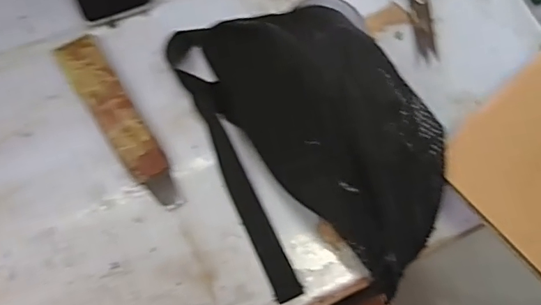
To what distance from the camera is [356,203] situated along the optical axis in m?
0.402

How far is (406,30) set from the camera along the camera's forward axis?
1.611ft

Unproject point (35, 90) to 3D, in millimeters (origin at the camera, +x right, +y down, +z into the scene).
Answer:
(-219, -58, 462)

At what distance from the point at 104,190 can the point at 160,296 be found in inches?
4.18

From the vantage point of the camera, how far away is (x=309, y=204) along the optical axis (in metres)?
0.420

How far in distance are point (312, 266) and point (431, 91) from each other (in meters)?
0.201

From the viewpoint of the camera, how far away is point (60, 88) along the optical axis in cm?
46.5

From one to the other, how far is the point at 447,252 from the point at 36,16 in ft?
2.154

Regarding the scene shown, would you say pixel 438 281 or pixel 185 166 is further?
pixel 438 281

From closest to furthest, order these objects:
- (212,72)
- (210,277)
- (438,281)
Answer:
(210,277)
(212,72)
(438,281)

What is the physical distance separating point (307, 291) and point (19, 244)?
24.8 cm

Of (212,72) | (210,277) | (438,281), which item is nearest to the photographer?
(210,277)

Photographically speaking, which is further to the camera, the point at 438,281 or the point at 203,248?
the point at 438,281

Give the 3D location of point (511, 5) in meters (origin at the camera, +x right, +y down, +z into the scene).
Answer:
(0.247, -0.151, 0.505)

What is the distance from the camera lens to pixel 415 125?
379 millimetres

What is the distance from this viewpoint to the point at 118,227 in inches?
16.96

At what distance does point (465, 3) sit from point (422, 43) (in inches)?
2.92

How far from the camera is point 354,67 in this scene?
38.2 cm

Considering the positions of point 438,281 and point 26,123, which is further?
point 438,281

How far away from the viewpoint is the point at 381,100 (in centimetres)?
37.5

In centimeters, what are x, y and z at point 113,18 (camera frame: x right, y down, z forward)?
(-15.3, -13.1, 48.5)

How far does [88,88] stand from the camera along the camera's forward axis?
451 mm

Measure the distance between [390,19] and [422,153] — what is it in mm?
179
